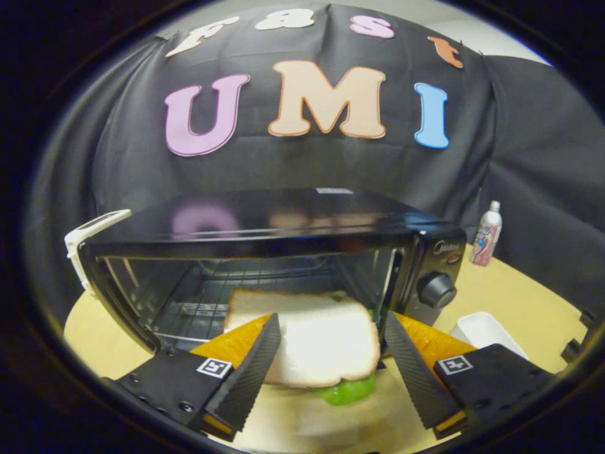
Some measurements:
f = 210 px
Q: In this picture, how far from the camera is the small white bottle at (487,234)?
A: around 0.359 meters
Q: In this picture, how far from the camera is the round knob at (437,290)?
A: around 0.125 meters
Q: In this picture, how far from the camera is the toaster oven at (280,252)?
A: around 0.117 meters
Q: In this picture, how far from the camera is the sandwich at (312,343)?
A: around 0.134 meters
